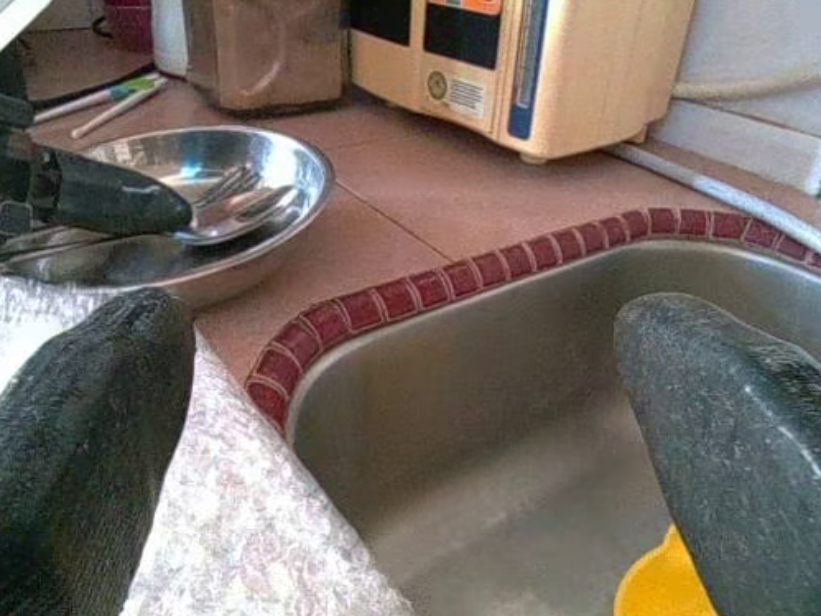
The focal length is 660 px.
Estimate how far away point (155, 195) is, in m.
0.280
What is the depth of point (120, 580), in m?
0.071
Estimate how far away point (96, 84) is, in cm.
57.7
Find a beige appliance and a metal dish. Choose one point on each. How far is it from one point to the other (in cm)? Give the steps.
Beige appliance: pixel (527, 23), depth ≈ 37.6 cm
Metal dish: pixel (190, 160), depth ≈ 34.7 cm
Gap in the image plane ≈ 20.4 cm
Depth gap = 37.6 − 34.7 = 2.9 cm
Straight-line distance = √(gap in the image plane² + depth gap²) = √(20.4² + 2.9²) = 20.6 cm
